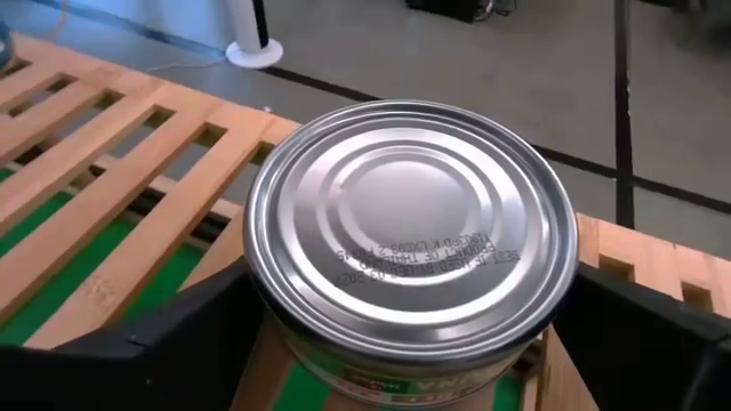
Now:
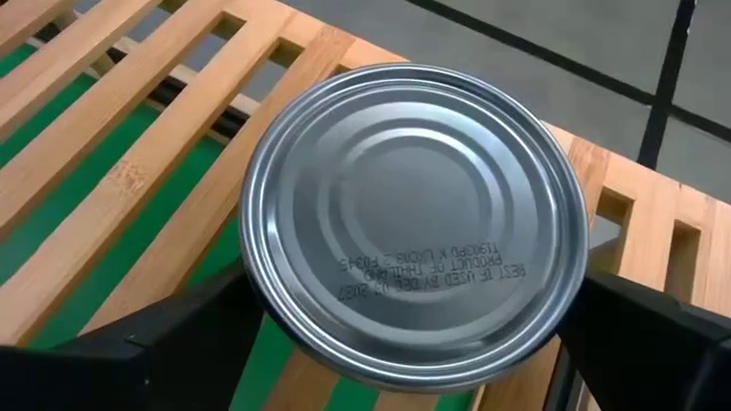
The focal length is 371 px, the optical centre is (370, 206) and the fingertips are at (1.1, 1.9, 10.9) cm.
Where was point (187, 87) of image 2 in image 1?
[167, 195]
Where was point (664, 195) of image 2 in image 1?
[661, 257]
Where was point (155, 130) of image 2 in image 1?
[133, 239]
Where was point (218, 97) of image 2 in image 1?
[200, 201]
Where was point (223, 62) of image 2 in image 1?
[205, 168]
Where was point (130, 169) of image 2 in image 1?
[102, 284]
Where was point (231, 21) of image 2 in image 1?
[213, 130]
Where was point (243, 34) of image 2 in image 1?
[226, 141]
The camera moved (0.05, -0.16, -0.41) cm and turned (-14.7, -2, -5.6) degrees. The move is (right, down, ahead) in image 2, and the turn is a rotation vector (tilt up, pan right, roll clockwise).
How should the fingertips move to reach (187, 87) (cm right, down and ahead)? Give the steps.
In image 1: (167, 195)
Lens distortion: small, but the parallax is too slight for a reliable depth
Estimated depth ~ 11.7 cm
Right of the camera = (x - centre x) * depth / focal length = (187 - 370) * 11.7 / 371 = -5.8 cm
Down from the camera = (y - centre y) * depth / focal length = (87 - 206) * 11.7 / 371 = -3.8 cm
Offset = (right, down, depth) - fingertips = (-5.8, -3.8, 11.7) - (1.1, 1.9, 10.9) = (-6.9, -5.7, 0.8) cm
Would closing now pinch that exact spot? no
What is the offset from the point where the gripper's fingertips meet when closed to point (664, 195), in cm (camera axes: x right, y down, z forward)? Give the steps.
In image 1: (661, 257)
Lens distortion: small, but the parallax is too slight for a reliable depth
Estimated depth ~ 12.3 cm
Right of the camera ~ 9.9 cm
Down from the camera ~ -0.4 cm
Offset = (right, down, depth) - fingertips = (9.9, -0.4, 12.3) - (1.1, 1.9, 10.9) = (8.8, -2.3, 1.4) cm
Would closing now pinch that exact spot? no
